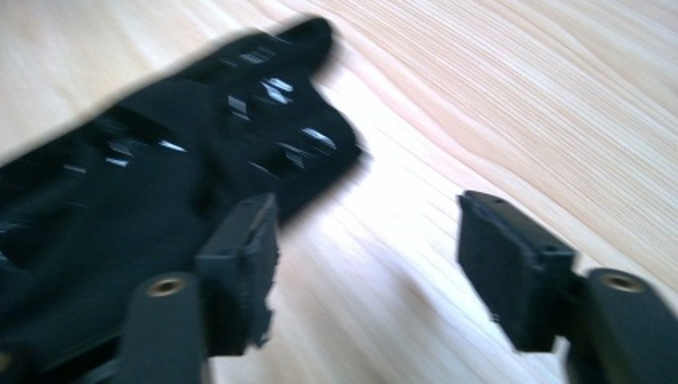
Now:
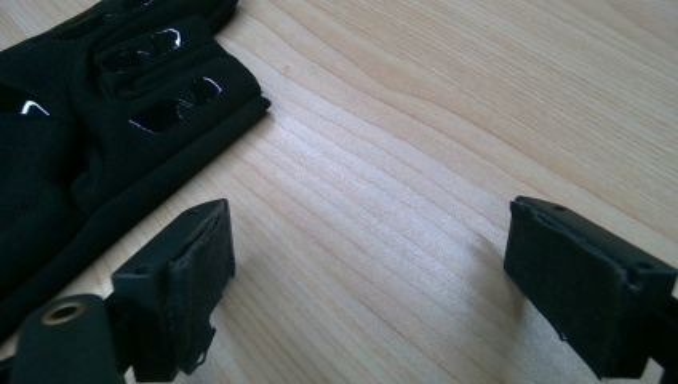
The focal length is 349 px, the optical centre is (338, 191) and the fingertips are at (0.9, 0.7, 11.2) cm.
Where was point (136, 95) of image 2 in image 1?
[256, 138]
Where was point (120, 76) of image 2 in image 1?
[244, 120]
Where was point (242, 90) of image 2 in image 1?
[342, 141]
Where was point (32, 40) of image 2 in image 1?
[172, 80]
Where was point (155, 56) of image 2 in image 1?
[272, 105]
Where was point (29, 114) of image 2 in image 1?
[171, 148]
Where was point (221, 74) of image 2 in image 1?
[326, 125]
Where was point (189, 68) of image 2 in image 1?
[299, 117]
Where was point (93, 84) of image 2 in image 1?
[222, 125]
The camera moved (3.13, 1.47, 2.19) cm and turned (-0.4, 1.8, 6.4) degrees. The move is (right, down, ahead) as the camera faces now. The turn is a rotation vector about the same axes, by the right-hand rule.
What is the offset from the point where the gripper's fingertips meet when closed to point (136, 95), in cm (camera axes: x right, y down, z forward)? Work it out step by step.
Match in image 1: (256, 138)
Lens distortion: small
Without the rotation = (256, 138) rotated by (0.4, -1.8, -6.4) degrees = (239, 145)
Parallax in x = 239 - 136 = 103 px
Pixels from centre = 239 - 338 = -99 px
Depth = (focal length * move right - pixels from centre * move ahead) / parallax = (349 * 3.13 - (-99) * 2.19) / 103 = (1092.37 - (-216.81)) / 103 = 1309.18 / 103 = 12.7 cm
Right of the camera = (x - centre x) * depth / focal length = (136 - 338) * 12.7 / 349 = -7.4 cm
Down from the camera = (y - centre y) * depth / focal length = (95 - 191) * 12.7 / 349 = -3.5 cm
Offset = (right, down, depth) - fingertips = (-7.4, -3.5, 12.7) - (0.9, 0.7, 11.2) = (-8.3, -4.2, 1.5) cm
Would the fingertips close on that exact spot? no
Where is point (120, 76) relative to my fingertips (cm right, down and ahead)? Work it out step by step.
Match in image 1: (244, 120)
Lens distortion: small
Without the rotation = (244, 120) rotated by (0.4, -1.8, -6.4) degrees = (224, 128)
Parallax in x = 224 - 120 = 104 px
Pixels from centre = 224 - 338 = -114 px
Depth = (focal length * move right - pixels from centre * move ahead) / parallax = (349 * 3.13 - (-114) * 2.19) / 104 = (1092.37 - (-249.66)) / 104 = 1342.03 / 104 = 12.9 cm
Right of the camera = (x - centre x) * depth / focal length = (120 - 338) * 12.9 / 349 = -8.1 cm
Down from the camera = (y - centre y) * depth / focal length = (76 - 191) * 12.9 / 349 = -4.3 cm
Offset = (right, down, depth) - fingertips = (-8.1, -4.3, 12.9) - (0.9, 0.7, 11.2) = (-9.0, -5.0, 1.7) cm
Would the fingertips close on that exact spot? no
